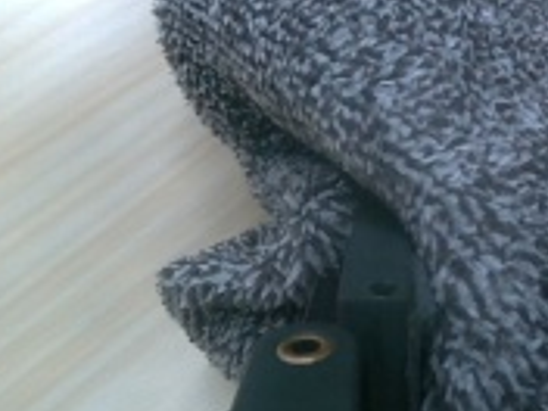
Range to the spot at (459, 281)?
A) 7 centimeters B) 20 centimeters C) 12 centimeters
A) 7 centimeters
So is the spot at (294, 141) further from the camera than 7 centimeters, would you say?
A) Yes B) No
A) Yes
If you stretched a string from the spot at (294, 141) straight to the spot at (512, 88), how long would it be?
A) 3 centimeters B) 2 centimeters C) 1 centimeter D) 7 centimeters
A) 3 centimeters
how far the spot at (66, 182) from the spot at (141, 269)
A rough figure will do.
3 centimeters.
The spot at (141, 269) vs the spot at (512, 88): is the first one nearer the camera?
A) Yes B) No
B) No
how far apart the spot at (113, 213) and the spot at (459, 281)
A) 5 centimeters B) 11 centimeters C) 1 centimeter D) 2 centimeters
B) 11 centimeters
